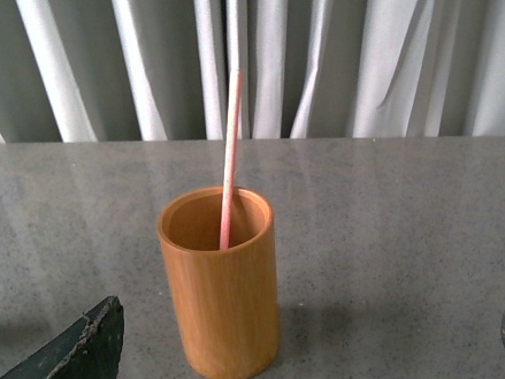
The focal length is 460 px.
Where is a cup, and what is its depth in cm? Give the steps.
Pixel: (222, 289)
Endpoints: (170, 286), (275, 281)
Size in pixels = √((275 − 170)² + (286 − 281)²) = 105 px
Physical size ≈ 7.4 cm
Distance = focal length × physical size / size in pixels = 460 × 7.4 / 105 = 32.4 cm
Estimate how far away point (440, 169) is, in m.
0.623
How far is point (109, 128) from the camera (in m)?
0.733
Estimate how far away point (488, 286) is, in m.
0.438
